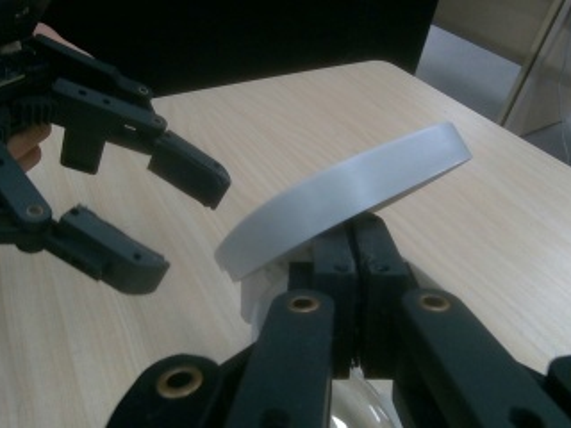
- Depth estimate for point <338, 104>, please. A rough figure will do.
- Point <338, 104> sits about 0.47 m away.
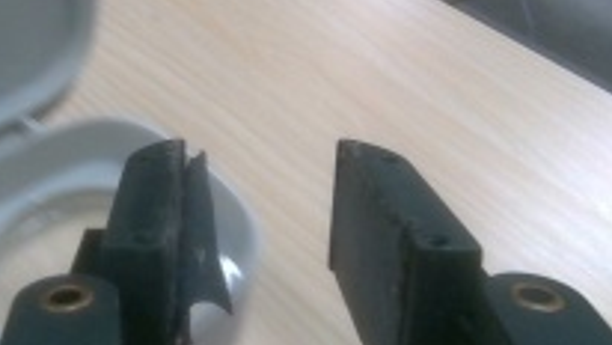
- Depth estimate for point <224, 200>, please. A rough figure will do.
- Point <224, 200> sits about 0.17 m away.
